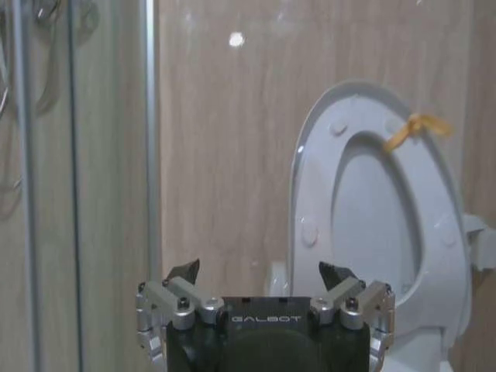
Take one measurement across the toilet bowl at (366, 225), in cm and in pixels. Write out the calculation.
Actual size ≈ 35.7 cm
Opposite edges: (290, 224), (463, 228)
Size in pixels = √((463 − 290)² + (228 − 224)²) = 173 px
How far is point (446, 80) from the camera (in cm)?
83.6
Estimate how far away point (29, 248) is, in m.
0.484
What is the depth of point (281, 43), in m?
0.830
